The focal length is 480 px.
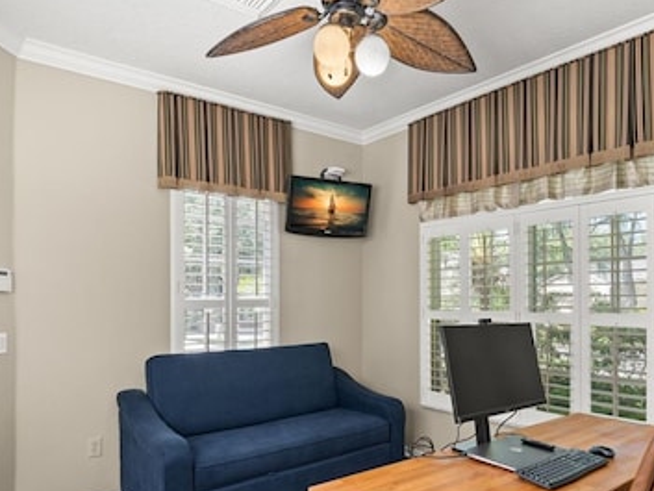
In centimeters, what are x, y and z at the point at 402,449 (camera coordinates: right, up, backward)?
(55, -148, -331)

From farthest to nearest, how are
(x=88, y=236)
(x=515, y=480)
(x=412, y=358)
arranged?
(x=412, y=358)
(x=88, y=236)
(x=515, y=480)

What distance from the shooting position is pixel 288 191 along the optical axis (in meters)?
3.99

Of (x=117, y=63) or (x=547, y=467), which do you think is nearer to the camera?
(x=547, y=467)

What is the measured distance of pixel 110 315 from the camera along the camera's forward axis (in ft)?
10.5

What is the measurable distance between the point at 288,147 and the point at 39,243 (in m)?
1.96

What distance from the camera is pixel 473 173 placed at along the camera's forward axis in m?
3.57

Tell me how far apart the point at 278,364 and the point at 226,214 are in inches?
47.4

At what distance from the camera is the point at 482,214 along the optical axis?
353 centimetres

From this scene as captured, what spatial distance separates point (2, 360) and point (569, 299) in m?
3.38

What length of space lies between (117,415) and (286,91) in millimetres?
2555

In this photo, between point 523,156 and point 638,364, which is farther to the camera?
point 523,156

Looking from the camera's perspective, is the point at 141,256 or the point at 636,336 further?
the point at 141,256

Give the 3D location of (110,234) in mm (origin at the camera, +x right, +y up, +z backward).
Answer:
(-1417, 51, -3243)

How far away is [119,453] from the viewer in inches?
122

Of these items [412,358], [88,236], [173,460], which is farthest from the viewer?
[412,358]

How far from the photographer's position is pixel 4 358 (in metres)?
2.75

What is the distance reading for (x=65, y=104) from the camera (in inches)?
125

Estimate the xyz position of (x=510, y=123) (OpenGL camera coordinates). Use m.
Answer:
(1.25, 0.80, -3.34)

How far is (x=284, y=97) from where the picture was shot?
3.79 m

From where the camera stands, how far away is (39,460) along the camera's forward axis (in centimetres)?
283

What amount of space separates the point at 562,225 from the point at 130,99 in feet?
9.69

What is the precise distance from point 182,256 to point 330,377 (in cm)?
146
